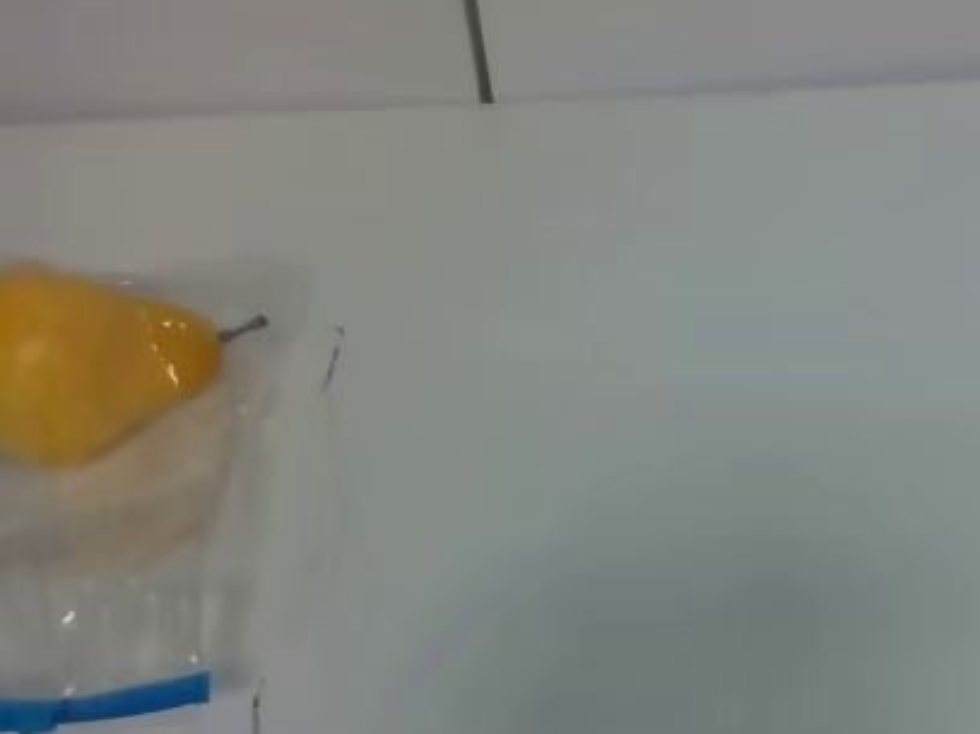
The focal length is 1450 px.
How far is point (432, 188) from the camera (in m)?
0.65
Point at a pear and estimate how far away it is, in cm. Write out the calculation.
Pixel: (68, 367)
Edge pixels: (76, 465), (119, 287)
Apparent size = √((119 − 76)² + (465 − 287)²) = 183 px
Physical size ≈ 6.7 cm
Distance = focal length × physical size / apparent size = 1450 × 6.7 / 183 = 53.1 cm
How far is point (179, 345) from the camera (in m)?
0.55
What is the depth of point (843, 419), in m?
0.53
